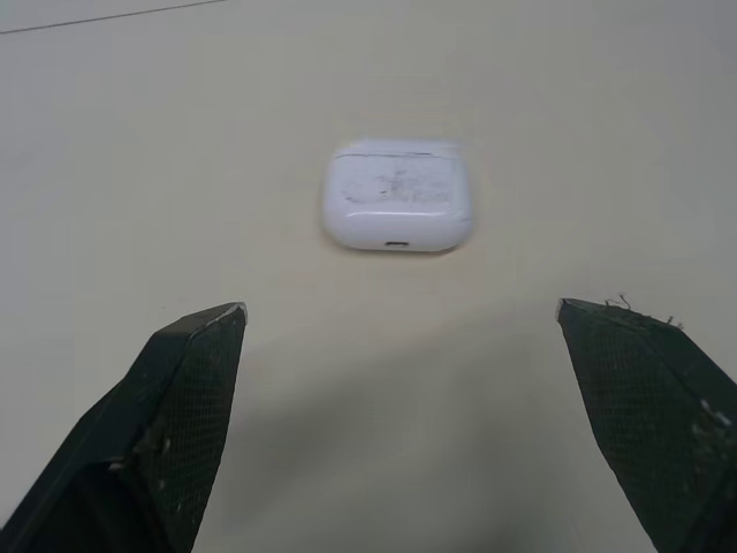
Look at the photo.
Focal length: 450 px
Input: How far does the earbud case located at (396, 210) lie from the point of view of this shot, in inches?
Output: 5.5
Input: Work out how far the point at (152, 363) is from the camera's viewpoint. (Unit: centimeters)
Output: 6.7
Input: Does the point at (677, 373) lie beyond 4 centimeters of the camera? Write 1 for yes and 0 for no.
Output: 1
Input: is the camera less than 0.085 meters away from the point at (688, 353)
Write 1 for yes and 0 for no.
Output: 1
